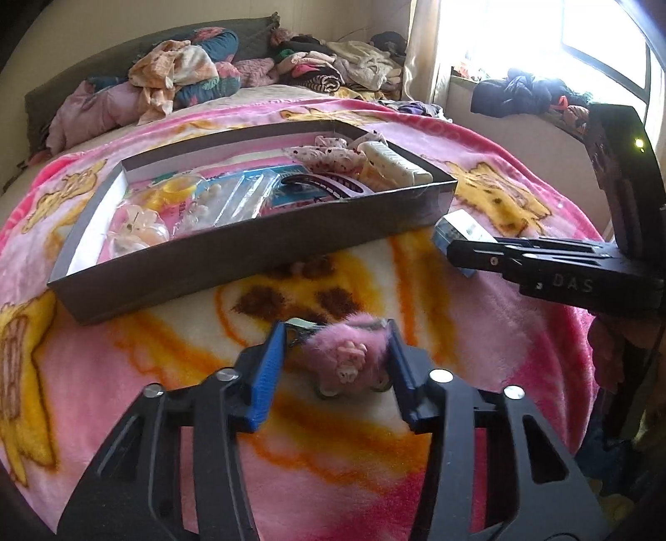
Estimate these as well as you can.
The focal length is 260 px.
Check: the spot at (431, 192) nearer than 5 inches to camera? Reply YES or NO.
NO
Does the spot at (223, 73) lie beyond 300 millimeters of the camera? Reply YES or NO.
YES
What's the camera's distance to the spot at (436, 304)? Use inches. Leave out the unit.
5.9
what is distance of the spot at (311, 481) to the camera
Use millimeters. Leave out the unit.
76
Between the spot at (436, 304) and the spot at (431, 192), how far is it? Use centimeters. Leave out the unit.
8.1
